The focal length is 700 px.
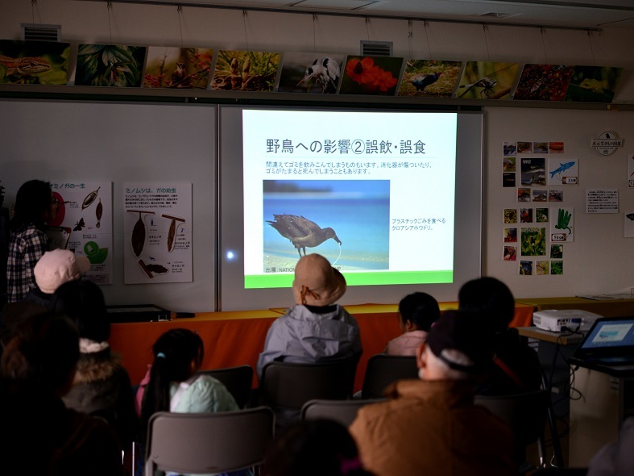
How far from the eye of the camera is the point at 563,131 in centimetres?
594

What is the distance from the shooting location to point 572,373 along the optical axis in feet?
12.9

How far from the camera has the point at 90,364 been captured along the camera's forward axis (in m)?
2.68

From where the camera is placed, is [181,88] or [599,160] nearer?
[181,88]

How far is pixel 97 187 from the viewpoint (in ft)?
16.3

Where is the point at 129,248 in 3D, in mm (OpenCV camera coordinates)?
(-1339, 72, 5039)

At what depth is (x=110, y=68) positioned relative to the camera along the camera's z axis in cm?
486

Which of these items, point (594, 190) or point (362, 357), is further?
point (594, 190)

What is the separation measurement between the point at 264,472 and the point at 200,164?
4168 millimetres

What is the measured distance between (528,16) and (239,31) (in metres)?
2.28

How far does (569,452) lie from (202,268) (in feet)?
9.10

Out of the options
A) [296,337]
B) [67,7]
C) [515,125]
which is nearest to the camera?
[296,337]

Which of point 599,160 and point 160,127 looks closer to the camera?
point 160,127

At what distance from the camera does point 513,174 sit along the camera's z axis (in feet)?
19.1

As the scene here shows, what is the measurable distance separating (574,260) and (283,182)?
2.64m

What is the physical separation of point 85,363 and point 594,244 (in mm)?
4741

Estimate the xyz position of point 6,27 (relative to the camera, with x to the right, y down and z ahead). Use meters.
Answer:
(-2.10, -1.42, 4.80)

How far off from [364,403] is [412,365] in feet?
2.59

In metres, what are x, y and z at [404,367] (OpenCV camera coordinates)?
(0.40, 0.60, 3.25)

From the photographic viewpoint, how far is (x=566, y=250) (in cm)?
600

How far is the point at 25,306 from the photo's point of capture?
362cm

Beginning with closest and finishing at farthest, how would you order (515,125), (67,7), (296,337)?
(296,337) → (67,7) → (515,125)

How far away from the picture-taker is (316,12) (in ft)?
17.4
